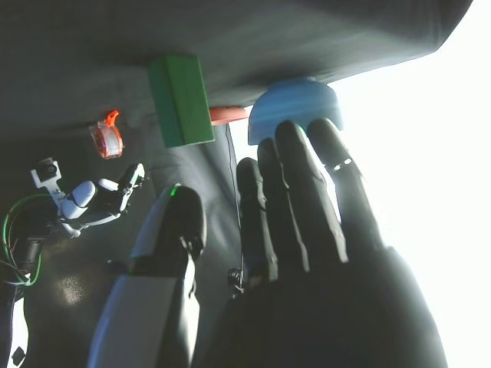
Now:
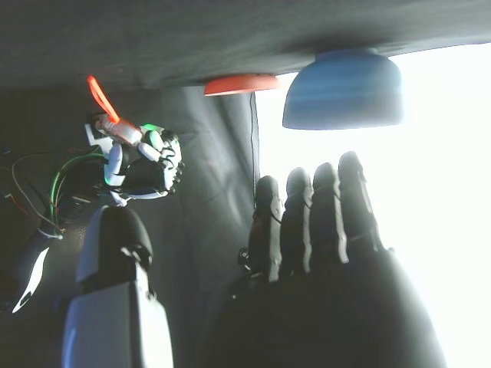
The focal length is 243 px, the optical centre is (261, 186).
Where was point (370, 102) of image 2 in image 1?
[314, 116]
